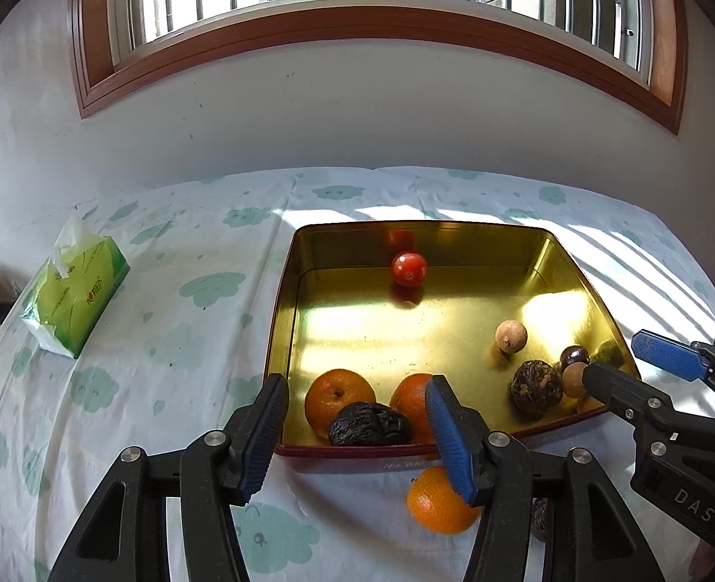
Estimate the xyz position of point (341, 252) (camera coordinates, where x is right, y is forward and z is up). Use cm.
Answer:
(-1.3, 25.8, 3.3)

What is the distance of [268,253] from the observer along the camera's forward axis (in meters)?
0.294

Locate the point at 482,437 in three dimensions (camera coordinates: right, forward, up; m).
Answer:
(0.037, 0.075, -0.043)

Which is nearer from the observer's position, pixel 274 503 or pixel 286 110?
pixel 274 503

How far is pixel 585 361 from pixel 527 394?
5.7cm

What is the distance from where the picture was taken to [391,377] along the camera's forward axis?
0.195m

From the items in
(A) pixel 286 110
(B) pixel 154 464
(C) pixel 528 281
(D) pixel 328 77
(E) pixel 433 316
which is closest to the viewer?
(B) pixel 154 464

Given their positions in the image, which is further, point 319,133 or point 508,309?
point 319,133

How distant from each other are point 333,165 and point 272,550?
59.8 centimetres

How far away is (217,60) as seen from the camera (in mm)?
403

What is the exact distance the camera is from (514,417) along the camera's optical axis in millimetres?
168

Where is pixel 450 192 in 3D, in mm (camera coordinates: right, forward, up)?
(129, 387, 136)

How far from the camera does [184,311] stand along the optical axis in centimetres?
24.0

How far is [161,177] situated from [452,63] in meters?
0.671

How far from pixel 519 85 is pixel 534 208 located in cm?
29.0

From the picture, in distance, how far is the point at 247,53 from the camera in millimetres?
403

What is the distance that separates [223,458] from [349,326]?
164mm

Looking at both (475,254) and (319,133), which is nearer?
(475,254)

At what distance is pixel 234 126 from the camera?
50.2 cm

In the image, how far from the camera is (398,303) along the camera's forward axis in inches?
9.56

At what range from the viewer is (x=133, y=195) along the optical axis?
0.453 meters

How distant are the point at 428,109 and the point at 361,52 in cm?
16.4

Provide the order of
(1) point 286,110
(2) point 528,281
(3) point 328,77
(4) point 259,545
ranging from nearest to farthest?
(4) point 259,545 < (2) point 528,281 < (3) point 328,77 < (1) point 286,110
